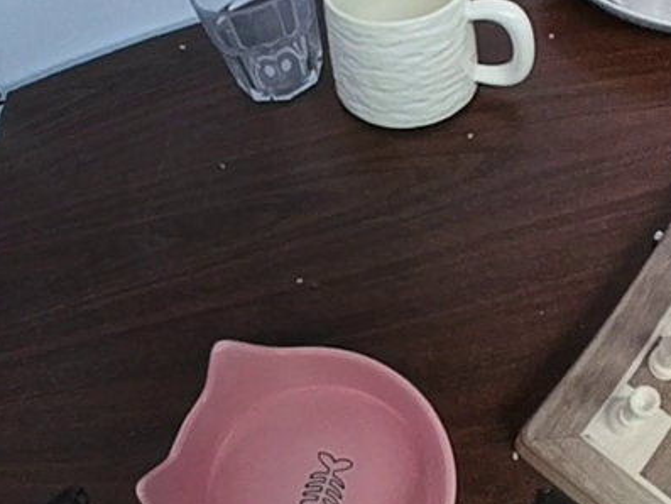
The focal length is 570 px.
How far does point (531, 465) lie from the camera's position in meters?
0.24

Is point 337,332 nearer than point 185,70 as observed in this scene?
Yes

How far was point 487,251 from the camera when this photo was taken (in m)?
0.31

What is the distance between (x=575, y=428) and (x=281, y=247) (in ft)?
0.64

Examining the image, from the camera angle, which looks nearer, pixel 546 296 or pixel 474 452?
pixel 474 452

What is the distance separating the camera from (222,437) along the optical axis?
0.27m

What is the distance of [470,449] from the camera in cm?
26.0

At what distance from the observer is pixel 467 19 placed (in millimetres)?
320

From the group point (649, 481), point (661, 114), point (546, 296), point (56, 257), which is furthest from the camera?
point (56, 257)

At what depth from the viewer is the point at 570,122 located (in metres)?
0.35

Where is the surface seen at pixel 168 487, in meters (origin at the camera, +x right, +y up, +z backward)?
(-0.073, -0.105, -0.230)

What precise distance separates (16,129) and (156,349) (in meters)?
0.29

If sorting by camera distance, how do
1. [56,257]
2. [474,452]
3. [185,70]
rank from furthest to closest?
[185,70], [56,257], [474,452]

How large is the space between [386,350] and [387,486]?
0.07 meters

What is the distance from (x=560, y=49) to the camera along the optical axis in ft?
1.26

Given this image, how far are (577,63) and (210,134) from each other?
27.5cm

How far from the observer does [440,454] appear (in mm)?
225

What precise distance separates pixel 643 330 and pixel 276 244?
8.34 inches

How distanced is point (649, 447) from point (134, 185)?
360 mm

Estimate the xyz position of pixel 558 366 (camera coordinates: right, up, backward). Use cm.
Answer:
(11.4, -5.8, -27.2)

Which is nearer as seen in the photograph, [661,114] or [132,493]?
[132,493]

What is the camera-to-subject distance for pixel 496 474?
251 mm

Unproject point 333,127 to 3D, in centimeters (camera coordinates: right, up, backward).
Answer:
(-0.1, 8.5, -38.2)
